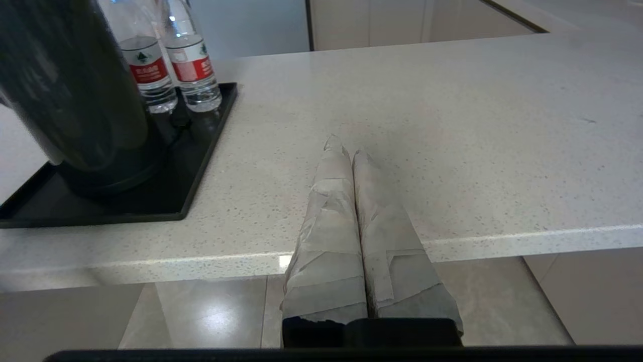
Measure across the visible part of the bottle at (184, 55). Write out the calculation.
Physical size ~ 6.2 cm
Edges: (170, 61), (205, 48)
Size in pixels = sqrt((205 - 170)**2 + (61 - 48)**2) = 37 px
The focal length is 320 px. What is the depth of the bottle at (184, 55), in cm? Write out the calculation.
Depth = focal length * physical size / size in pixels = 320 * 6.2 / 37 = 53.6 cm
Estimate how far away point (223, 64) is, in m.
0.756
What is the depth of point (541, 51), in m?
0.692
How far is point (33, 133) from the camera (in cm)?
37.6
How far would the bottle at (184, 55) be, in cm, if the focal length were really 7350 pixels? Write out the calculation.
Depth = focal length * physical size / size in pixels = 7350 * 6.2 / 37 = 1231.6 cm
